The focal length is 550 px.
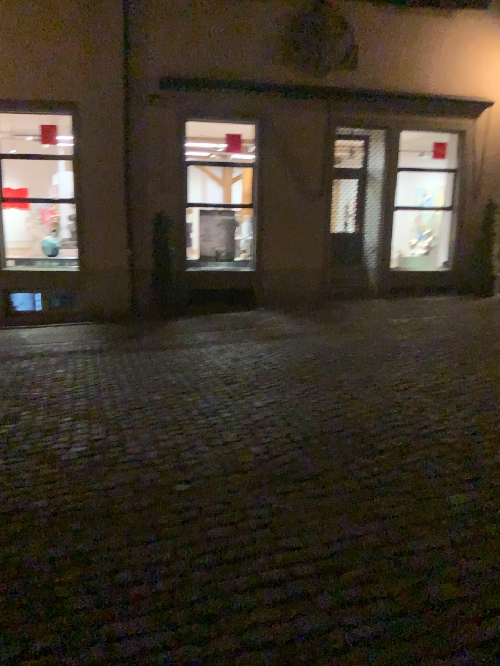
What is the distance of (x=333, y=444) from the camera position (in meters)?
4.20

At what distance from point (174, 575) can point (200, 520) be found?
51 centimetres

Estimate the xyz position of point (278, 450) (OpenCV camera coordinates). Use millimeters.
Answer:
(221, 929, 4121)

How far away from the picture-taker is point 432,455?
391 centimetres

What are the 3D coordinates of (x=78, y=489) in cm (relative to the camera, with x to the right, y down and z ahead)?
(-111, 106, 359)

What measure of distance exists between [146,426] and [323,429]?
1.50 m

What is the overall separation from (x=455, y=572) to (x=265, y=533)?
948mm

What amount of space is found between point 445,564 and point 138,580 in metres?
1.44

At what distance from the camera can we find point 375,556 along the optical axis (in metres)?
2.69

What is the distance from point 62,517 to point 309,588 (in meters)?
1.57

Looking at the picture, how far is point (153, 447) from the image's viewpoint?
4.25 metres

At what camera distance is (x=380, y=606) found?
2326 mm

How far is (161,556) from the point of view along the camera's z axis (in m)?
2.77

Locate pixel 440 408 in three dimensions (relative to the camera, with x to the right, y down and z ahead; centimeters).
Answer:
(171, 74, 494)

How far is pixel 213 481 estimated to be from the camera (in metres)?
3.61

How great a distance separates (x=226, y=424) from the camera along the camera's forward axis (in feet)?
15.5

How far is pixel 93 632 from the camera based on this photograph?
2232 mm
